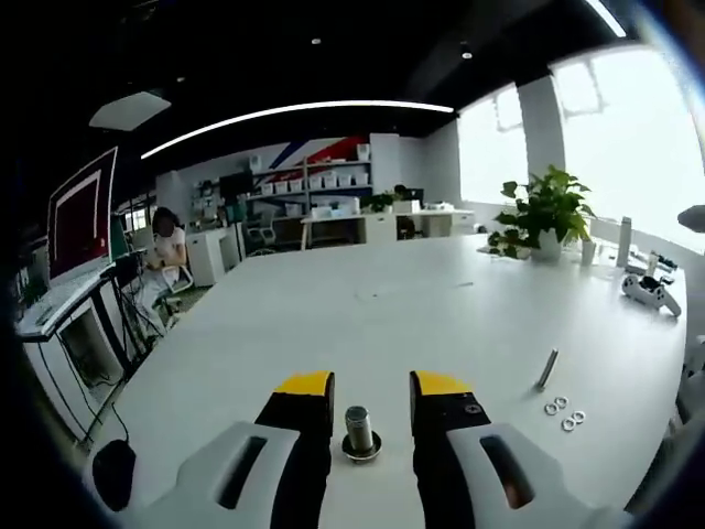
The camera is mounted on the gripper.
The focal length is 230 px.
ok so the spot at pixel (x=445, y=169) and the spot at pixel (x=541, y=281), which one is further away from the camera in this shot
spot at pixel (x=445, y=169)
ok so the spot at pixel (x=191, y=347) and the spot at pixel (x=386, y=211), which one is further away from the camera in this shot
spot at pixel (x=386, y=211)
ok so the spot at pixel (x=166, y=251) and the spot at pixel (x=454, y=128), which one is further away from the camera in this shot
spot at pixel (x=454, y=128)
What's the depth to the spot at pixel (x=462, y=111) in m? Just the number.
3.70
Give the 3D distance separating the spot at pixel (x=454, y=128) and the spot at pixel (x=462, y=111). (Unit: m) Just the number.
0.50
